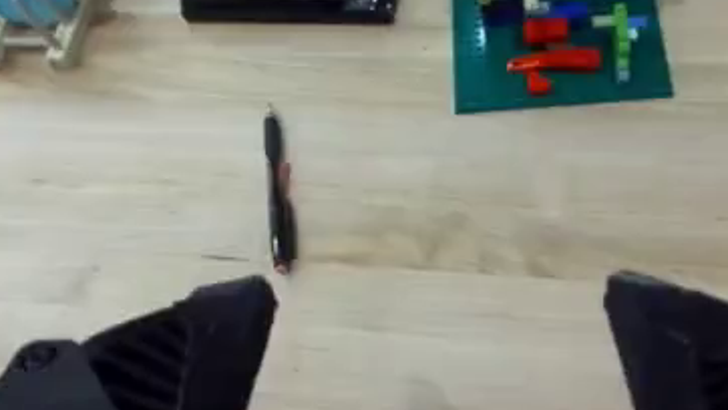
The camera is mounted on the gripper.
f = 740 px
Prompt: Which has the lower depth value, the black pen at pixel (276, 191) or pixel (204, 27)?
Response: black pen at pixel (276, 191)

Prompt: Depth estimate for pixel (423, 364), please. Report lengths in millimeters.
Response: 464

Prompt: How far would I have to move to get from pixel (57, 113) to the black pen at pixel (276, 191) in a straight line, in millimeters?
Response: 218

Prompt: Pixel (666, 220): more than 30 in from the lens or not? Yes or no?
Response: no

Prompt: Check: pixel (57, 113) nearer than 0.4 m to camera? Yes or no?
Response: no

